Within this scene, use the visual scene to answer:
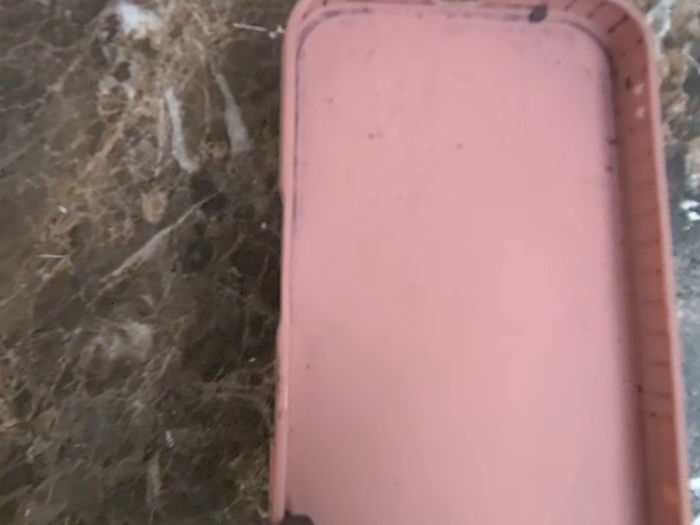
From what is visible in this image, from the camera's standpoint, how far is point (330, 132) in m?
0.10

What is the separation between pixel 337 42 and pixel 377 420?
0.07 m

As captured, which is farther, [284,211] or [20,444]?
[20,444]

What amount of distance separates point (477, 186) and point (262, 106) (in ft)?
0.22

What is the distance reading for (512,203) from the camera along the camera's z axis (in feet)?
0.37

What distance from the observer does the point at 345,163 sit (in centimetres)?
10.5

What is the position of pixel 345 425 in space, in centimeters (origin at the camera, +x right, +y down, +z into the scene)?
(-0.2, 3.0, 10.2)

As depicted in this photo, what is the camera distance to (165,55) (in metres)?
0.14

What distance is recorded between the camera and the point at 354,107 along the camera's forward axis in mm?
106

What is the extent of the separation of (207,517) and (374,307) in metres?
0.08

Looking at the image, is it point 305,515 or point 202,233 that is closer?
point 305,515

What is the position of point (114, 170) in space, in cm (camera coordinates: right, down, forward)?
(-7.0, -2.5, 14.3)

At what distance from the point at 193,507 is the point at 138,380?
3.6 centimetres

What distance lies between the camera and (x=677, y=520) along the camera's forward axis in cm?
11.1

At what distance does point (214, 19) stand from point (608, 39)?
0.10 meters

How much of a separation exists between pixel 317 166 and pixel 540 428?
6.7 cm

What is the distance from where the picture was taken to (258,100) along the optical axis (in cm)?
14.6

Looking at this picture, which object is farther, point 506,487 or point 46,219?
point 46,219

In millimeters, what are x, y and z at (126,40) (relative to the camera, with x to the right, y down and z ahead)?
(-67, -62, 145)

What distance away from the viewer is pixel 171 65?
0.476ft

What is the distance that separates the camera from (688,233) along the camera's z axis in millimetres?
150
